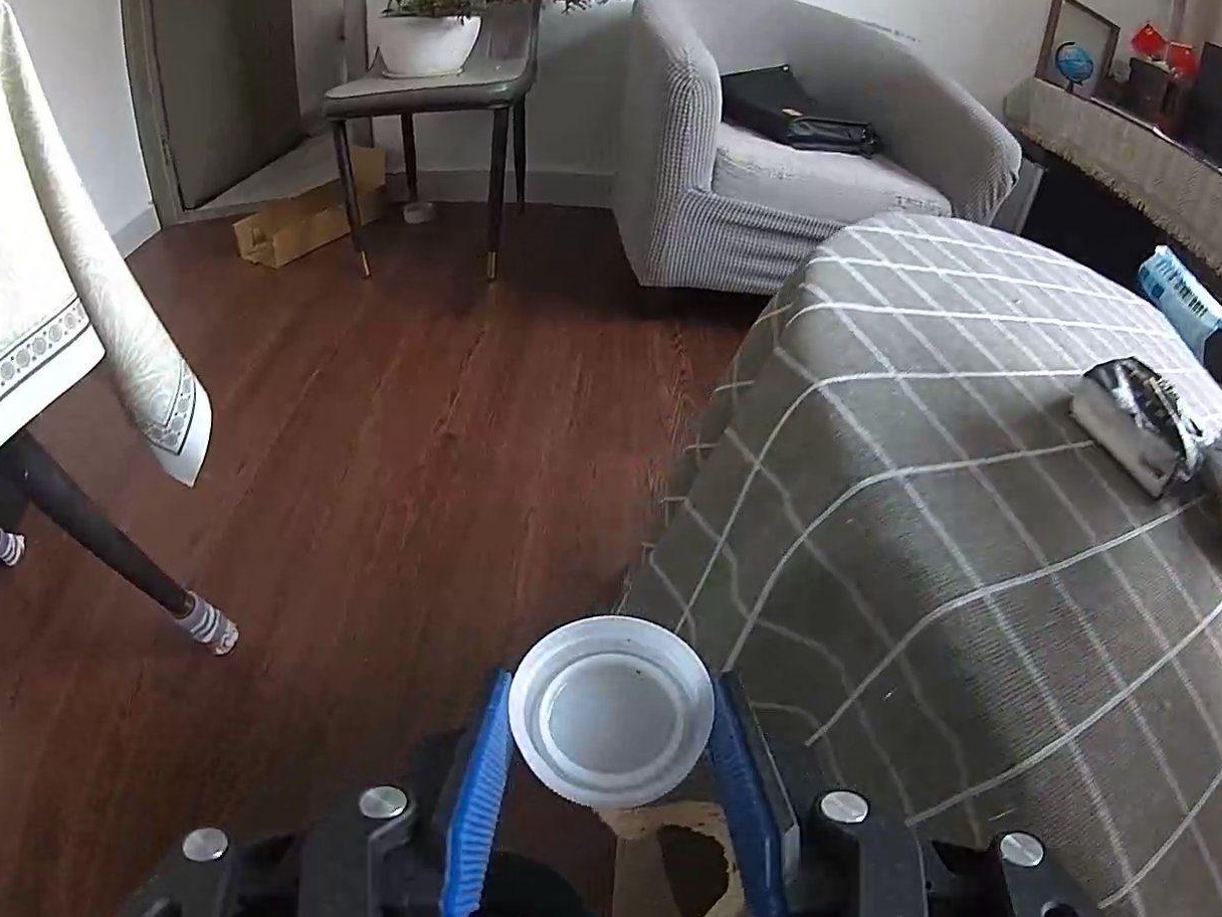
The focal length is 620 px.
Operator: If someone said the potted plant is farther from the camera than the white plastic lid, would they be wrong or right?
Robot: right
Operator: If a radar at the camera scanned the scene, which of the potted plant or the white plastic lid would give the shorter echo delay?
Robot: the white plastic lid
